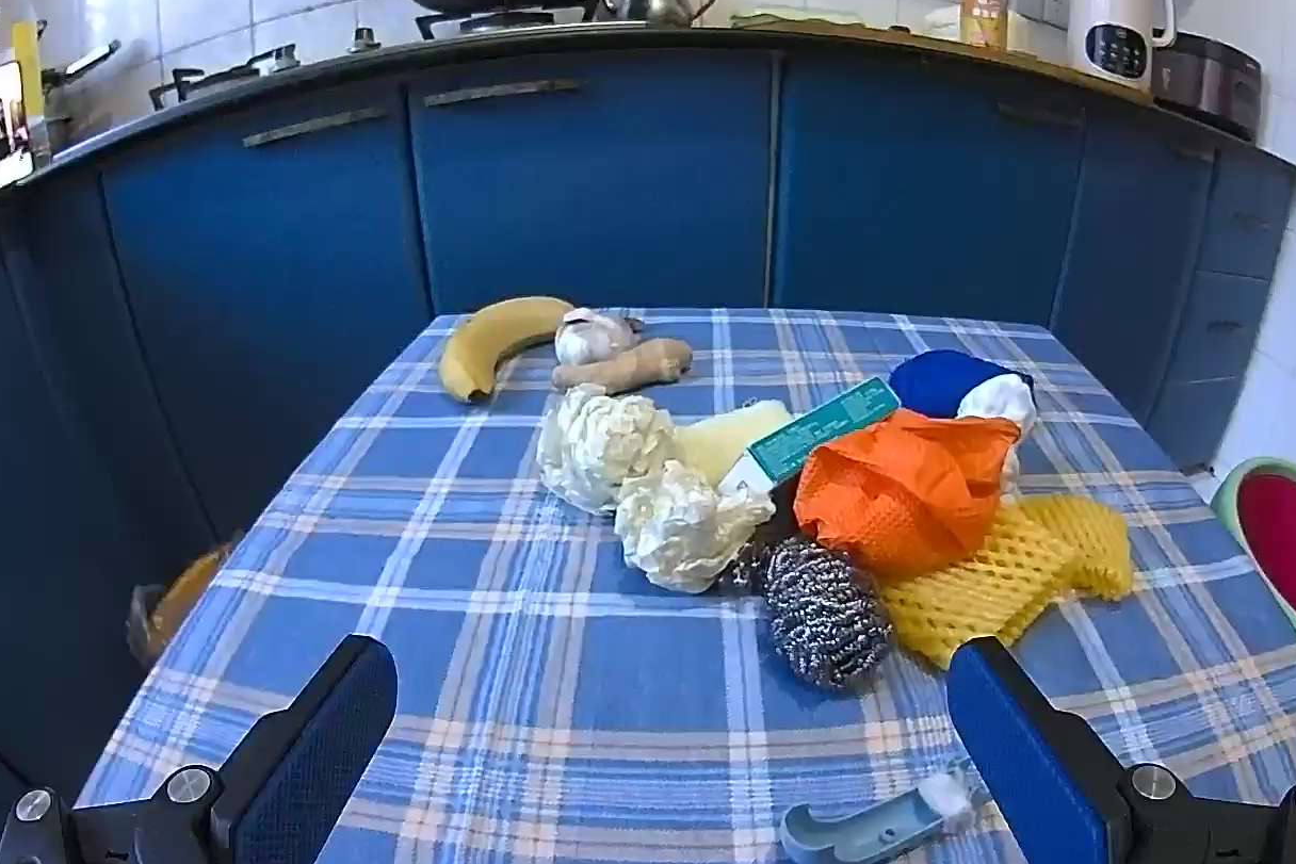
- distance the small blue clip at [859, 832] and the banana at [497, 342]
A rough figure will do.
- Somewhere around 39 cm.
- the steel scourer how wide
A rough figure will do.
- Best guess: 4 cm.
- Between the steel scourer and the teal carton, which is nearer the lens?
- The steel scourer, by the look of it.
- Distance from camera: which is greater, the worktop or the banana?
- It's the banana.
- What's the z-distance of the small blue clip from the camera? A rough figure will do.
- It's 17 cm away.
